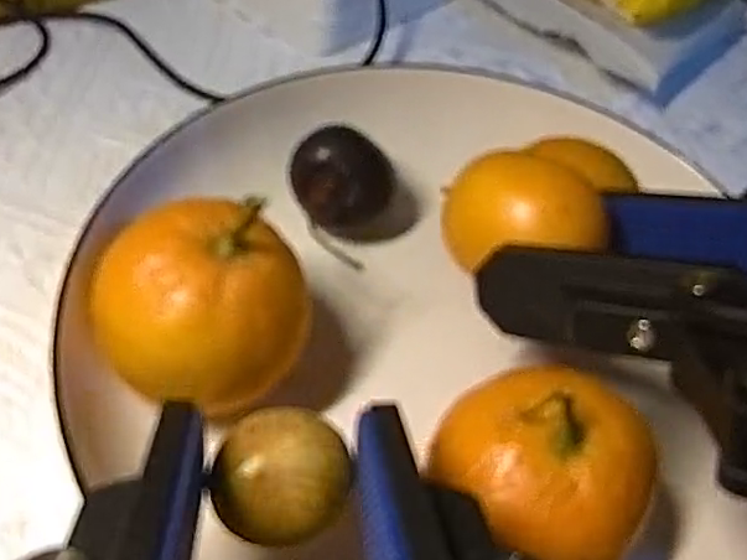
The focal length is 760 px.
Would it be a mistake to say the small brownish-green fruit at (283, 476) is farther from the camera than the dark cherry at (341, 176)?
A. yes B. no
A.
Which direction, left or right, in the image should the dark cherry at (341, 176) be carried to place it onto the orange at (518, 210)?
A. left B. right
B.
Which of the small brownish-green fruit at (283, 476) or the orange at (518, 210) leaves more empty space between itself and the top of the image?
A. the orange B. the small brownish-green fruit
B.
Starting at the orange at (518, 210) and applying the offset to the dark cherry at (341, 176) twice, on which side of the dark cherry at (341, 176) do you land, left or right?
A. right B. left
B.
